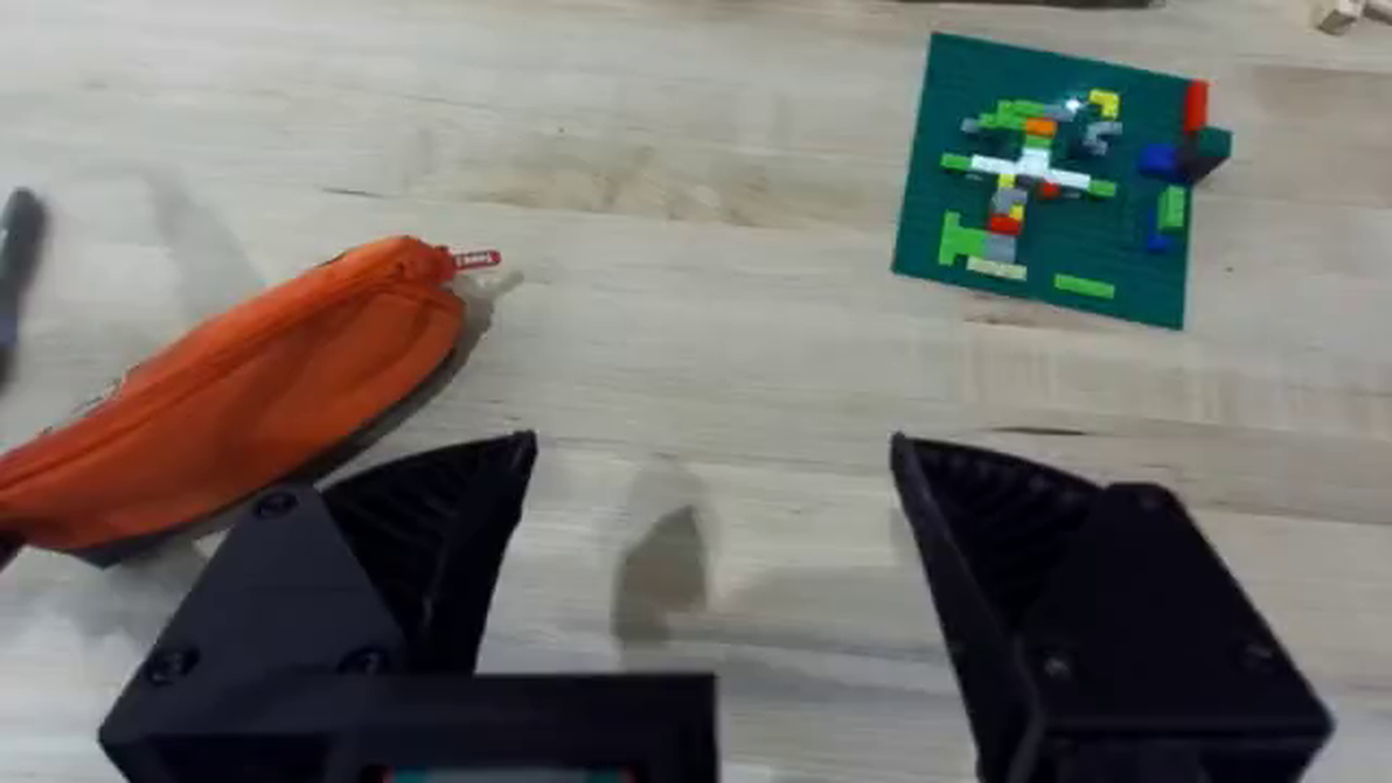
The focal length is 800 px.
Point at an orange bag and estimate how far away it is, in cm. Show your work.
Position in the image: (272, 381)
Edge pixels: (204, 322), (292, 469)
Apparent size = √((292 - 204)² + (469 - 322)²) = 171 px
True size ≈ 8.1 cm
Depth = focal length · true size / apparent size = 800 · 8.1 / 171 = 37.9 cm
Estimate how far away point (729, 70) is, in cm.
48.2
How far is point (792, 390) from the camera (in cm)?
43.0
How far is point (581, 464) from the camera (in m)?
0.420
